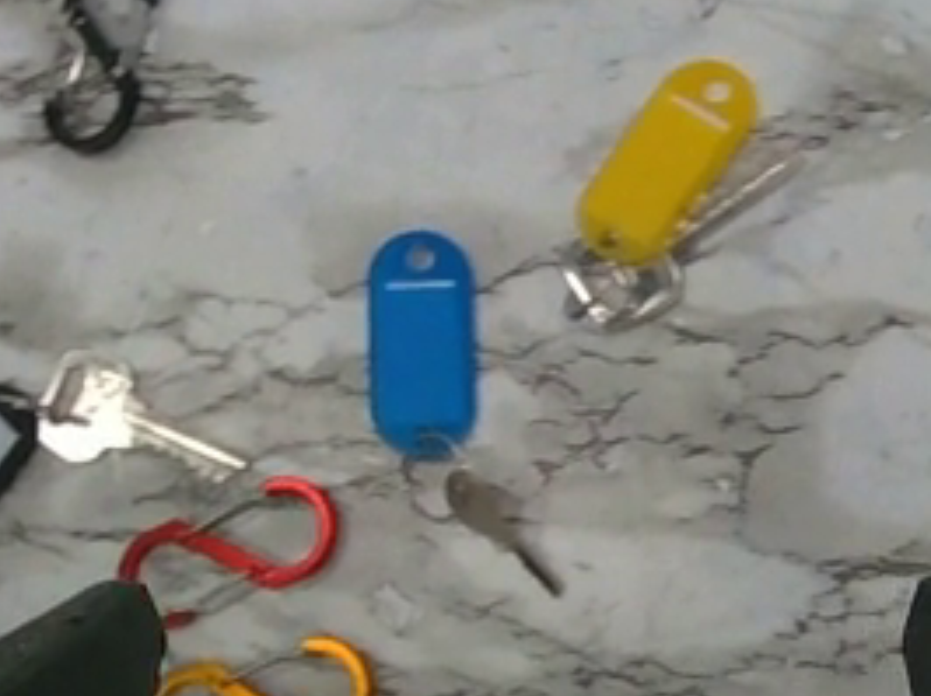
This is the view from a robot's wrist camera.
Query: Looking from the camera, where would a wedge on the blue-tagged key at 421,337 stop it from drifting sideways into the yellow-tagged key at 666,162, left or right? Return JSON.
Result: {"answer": "right"}
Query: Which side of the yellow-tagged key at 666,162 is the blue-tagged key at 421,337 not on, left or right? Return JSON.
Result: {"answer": "right"}
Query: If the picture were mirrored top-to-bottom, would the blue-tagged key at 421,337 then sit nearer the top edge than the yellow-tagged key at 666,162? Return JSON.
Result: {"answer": "yes"}
